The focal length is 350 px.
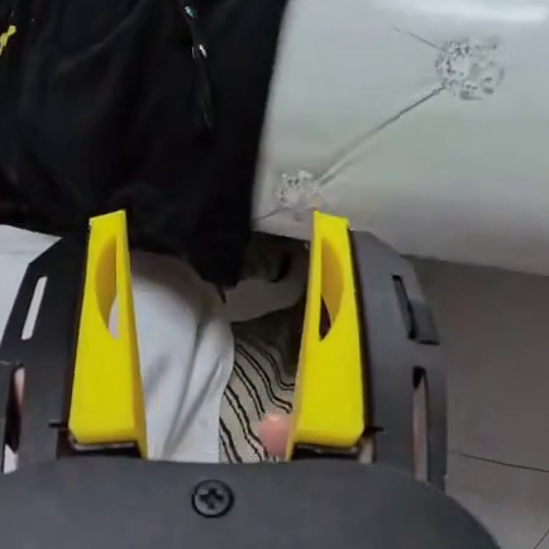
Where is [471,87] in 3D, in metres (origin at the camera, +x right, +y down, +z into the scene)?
(0.103, -0.087, 0.151)

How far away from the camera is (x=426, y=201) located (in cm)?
17.9

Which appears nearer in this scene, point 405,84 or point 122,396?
point 122,396

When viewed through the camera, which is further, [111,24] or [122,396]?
[111,24]

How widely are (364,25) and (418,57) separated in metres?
0.036

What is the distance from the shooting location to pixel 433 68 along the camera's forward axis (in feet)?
0.514

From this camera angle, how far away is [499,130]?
0.491ft

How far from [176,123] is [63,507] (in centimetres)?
22.5

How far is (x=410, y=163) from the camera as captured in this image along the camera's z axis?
0.175 meters

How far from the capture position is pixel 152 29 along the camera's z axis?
0.666 ft

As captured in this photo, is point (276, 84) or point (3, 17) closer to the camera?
point (276, 84)

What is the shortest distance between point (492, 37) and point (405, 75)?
0.054m

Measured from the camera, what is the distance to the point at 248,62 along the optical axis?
190 mm

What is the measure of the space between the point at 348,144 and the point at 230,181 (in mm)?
77

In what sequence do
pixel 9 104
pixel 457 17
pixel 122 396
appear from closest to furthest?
1. pixel 122 396
2. pixel 457 17
3. pixel 9 104

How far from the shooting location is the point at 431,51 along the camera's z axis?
15.5 centimetres

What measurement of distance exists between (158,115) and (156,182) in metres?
0.049

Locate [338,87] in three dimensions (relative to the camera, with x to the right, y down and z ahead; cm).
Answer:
(3.9, -10.1, 18.0)

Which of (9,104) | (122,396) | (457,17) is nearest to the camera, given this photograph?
(122,396)

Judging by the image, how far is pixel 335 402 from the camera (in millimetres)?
71

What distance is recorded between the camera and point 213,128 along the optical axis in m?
0.207

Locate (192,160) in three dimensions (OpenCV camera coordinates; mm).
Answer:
(-53, -75, 221)
